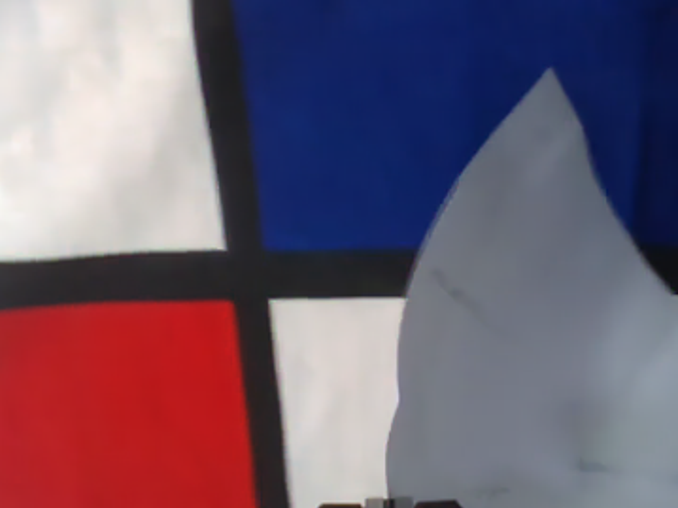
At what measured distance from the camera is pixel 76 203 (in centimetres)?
44.3

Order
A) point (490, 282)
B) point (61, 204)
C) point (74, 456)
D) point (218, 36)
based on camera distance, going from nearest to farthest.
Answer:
point (490, 282) → point (218, 36) → point (61, 204) → point (74, 456)

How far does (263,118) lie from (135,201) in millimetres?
79

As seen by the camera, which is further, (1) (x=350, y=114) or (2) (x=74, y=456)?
(2) (x=74, y=456)

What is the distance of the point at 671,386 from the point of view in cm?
39.5

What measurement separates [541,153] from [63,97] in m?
0.23

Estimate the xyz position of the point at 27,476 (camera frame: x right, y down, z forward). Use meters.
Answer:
(-0.171, 0.123, 0.484)

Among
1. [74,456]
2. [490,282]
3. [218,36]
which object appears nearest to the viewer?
[490,282]

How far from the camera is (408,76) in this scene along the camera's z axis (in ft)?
1.30

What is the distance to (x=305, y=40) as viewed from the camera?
404 millimetres

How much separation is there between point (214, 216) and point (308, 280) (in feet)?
0.18

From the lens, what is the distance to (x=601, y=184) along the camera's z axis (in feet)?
1.28

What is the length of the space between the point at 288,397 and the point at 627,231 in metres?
0.19

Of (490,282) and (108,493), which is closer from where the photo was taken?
(490,282)

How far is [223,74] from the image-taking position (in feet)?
1.36

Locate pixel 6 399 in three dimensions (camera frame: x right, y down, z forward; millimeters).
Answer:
(-179, 79, 476)

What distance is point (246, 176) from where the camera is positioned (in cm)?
42.3

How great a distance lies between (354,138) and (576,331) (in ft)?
0.45

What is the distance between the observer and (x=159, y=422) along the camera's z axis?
0.46 meters

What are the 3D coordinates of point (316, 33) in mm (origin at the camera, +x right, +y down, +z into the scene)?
(-10, -102, 402)

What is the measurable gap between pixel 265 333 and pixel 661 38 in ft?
0.77

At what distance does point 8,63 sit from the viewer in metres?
0.43

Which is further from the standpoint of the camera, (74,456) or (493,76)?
(74,456)
